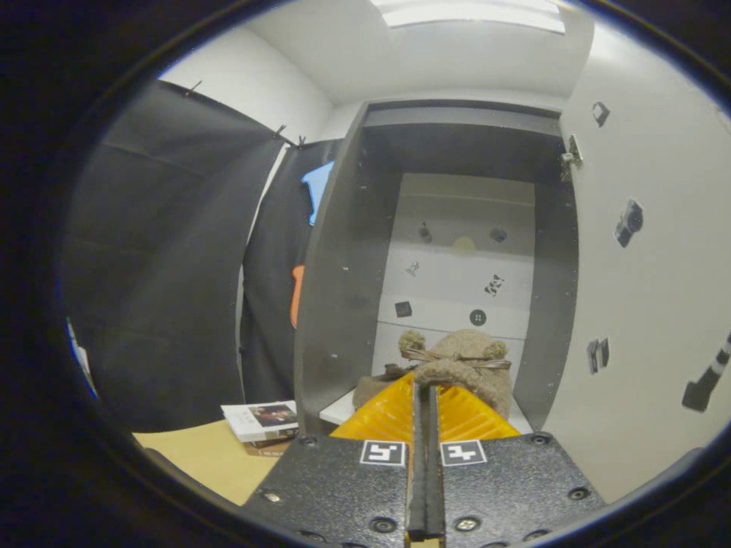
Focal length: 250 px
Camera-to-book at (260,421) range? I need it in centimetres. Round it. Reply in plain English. Somewhere near 52 centimetres.
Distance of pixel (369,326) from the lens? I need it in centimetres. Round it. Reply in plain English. Looks like 53 centimetres.
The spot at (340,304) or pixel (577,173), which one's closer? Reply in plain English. Pixel (577,173) is closer.
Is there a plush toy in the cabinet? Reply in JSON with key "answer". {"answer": "yes"}
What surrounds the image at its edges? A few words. Dark, rounded fisheye vignetting
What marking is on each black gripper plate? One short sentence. Each plate has a square black-and-white fiducial-style marker.
